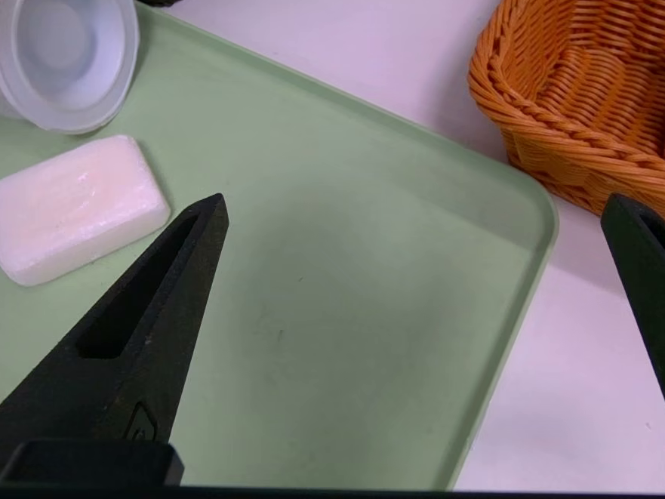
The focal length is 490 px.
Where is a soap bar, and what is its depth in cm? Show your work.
Location: (80, 205)
Endpoints: (49, 159), (94, 260)
Span in the image = √((94 − 49)² + (260 − 159)²) = 111 px
Real span ≈ 6.1 cm
Distance = focal length × real span ÷ span in the image = 490 × 6.1 ÷ 111 = 26.9 cm
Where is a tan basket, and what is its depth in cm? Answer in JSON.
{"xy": [606, 26], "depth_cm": 34.1}
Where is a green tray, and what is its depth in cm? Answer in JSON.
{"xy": [392, 237], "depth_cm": 28.8}
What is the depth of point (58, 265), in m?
0.26
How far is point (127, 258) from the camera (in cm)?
27.6
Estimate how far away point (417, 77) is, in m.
0.35
